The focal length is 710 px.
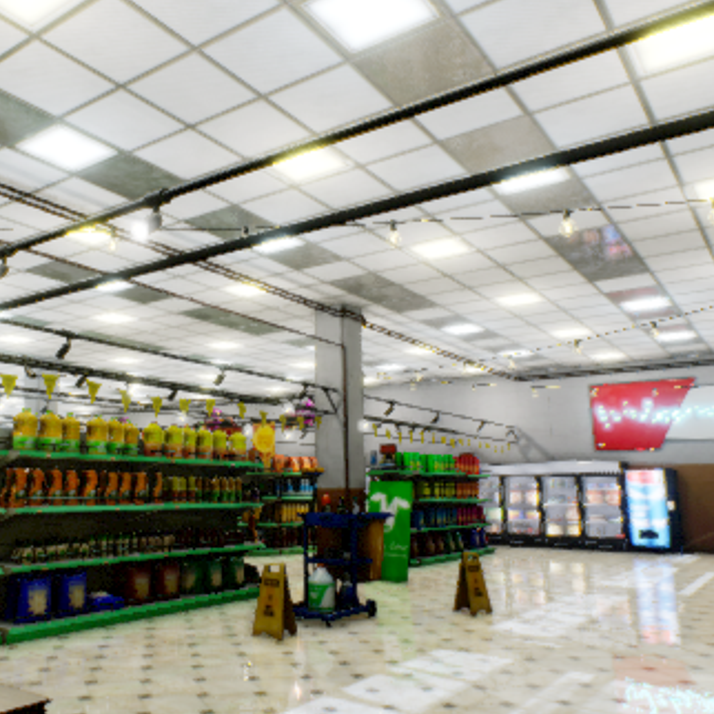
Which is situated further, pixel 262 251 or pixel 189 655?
pixel 262 251

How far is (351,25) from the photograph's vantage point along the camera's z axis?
5436mm

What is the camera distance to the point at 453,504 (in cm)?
1816

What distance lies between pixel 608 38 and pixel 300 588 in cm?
977

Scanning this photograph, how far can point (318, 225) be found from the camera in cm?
359

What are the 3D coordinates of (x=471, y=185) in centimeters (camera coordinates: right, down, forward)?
(47, -75, 321)

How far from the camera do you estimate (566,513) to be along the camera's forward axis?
67.3 feet

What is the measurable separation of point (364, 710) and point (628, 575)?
10432 millimetres

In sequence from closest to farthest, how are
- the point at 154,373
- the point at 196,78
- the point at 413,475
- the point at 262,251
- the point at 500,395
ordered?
1. the point at 196,78
2. the point at 262,251
3. the point at 413,475
4. the point at 154,373
5. the point at 500,395

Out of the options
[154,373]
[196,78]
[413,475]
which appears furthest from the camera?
[154,373]

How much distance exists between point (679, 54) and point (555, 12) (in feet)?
4.33

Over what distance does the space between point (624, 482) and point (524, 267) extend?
10.4 metres

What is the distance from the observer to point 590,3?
5.46 m

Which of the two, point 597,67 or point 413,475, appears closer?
point 597,67

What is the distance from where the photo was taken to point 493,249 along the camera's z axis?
10.8m

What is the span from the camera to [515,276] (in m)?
12.2

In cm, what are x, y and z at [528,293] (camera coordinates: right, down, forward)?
(294, -113, 1337)

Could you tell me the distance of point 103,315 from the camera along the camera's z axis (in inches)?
546

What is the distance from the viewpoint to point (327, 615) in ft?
26.5

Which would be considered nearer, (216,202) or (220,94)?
(220,94)

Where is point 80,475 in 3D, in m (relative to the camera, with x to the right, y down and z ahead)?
(-3.43, 1.46, 8.31)

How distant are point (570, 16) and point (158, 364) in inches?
630

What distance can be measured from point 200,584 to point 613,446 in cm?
1446
